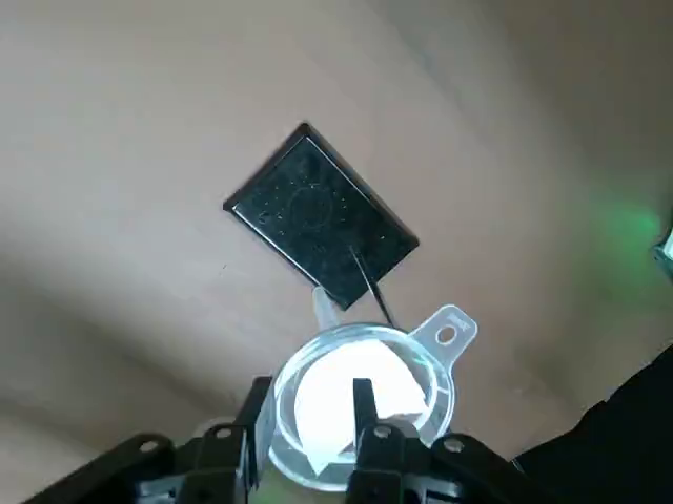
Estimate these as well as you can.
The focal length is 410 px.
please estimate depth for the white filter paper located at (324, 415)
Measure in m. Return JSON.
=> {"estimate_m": 0.177}
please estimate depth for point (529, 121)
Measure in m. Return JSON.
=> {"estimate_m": 0.489}
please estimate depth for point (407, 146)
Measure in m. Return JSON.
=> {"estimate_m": 0.477}
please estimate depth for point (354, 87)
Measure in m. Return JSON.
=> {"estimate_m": 0.443}
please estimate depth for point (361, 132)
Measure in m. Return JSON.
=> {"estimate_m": 0.463}
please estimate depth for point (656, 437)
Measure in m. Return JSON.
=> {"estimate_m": 0.618}
